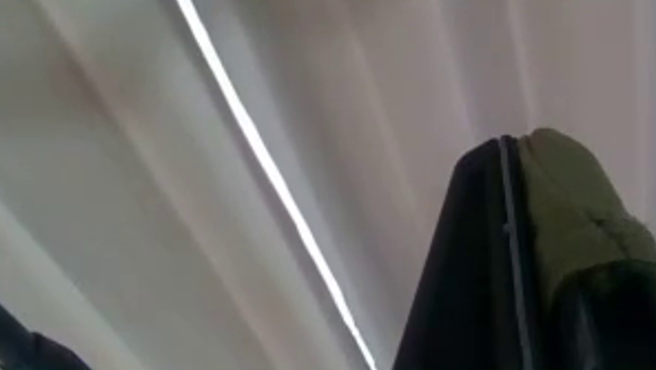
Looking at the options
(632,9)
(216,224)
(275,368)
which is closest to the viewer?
(632,9)

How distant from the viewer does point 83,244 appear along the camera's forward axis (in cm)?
74.3

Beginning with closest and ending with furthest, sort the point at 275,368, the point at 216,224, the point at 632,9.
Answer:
the point at 632,9, the point at 216,224, the point at 275,368

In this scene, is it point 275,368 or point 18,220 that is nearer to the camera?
point 18,220

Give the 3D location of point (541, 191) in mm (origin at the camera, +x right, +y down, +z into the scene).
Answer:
(37, 1, 120)

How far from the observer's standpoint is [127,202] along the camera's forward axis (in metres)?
0.750

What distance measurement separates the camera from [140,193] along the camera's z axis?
75.4 cm

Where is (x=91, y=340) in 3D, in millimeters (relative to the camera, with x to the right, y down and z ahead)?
(-247, 167, 827)

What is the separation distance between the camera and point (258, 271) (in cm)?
80.8

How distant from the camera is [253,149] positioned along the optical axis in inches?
26.66

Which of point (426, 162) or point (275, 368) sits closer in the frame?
point (426, 162)

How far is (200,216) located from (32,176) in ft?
0.520

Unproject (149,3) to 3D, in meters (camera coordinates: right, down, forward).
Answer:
(-0.130, -0.138, 0.578)

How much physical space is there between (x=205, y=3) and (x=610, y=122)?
1.378 feet

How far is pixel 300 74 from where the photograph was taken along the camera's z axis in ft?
2.136

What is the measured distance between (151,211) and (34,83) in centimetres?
17.4

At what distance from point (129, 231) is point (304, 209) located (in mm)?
177

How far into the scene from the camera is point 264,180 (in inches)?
27.64

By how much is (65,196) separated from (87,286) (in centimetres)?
10.5

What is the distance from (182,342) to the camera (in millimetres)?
868

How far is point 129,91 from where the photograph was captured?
663 millimetres

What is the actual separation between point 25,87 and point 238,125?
17.2 centimetres
